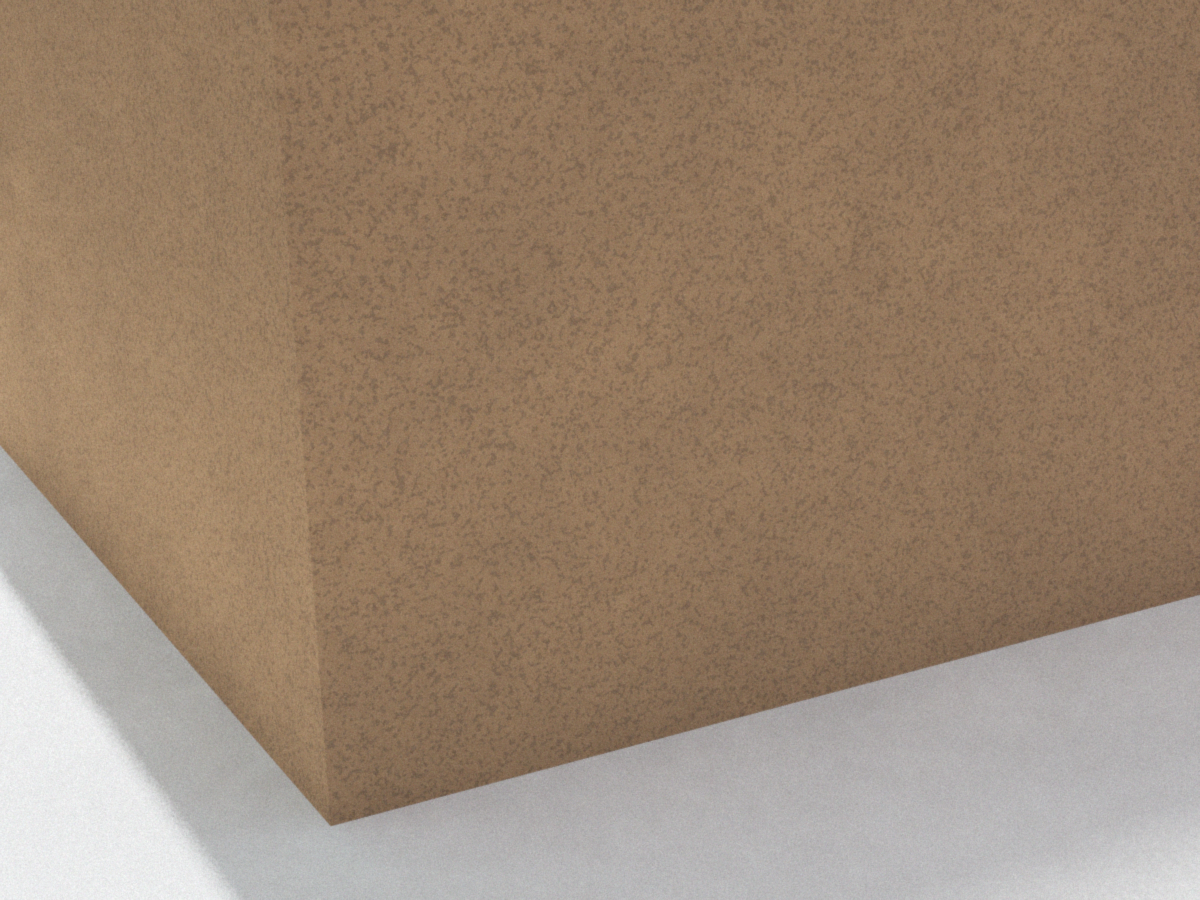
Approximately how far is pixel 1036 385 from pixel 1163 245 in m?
0.061

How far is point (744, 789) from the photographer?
22.46 inches

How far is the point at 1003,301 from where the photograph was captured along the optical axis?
0.618 m

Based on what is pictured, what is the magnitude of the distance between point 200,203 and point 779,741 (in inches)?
8.76

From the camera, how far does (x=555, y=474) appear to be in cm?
56.0

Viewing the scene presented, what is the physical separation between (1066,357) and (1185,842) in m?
0.164

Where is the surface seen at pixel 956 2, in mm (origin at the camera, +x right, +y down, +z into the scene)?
(100, -125, 581)

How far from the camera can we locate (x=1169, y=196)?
0.639m

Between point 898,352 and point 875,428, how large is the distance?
23 mm

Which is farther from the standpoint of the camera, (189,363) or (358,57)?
(189,363)

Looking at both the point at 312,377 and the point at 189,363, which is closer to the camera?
the point at 312,377

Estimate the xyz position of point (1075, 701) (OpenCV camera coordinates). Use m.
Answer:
(0.141, 0.075, 0.618)

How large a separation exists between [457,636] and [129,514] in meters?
0.184

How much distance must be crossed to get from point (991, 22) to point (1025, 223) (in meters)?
0.062

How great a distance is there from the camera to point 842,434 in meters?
0.603

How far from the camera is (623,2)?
0.532 meters

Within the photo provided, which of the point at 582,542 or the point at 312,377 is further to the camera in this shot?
the point at 582,542

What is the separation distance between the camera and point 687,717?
1.981 ft

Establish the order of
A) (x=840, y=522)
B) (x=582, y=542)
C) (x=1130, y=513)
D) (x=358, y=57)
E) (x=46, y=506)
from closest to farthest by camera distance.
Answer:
(x=358, y=57)
(x=582, y=542)
(x=840, y=522)
(x=1130, y=513)
(x=46, y=506)

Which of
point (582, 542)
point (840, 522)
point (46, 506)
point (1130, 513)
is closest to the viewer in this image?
point (582, 542)

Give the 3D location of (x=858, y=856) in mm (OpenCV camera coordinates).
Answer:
(67, 105, 534)

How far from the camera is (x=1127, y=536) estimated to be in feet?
2.196

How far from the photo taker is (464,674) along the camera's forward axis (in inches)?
22.19
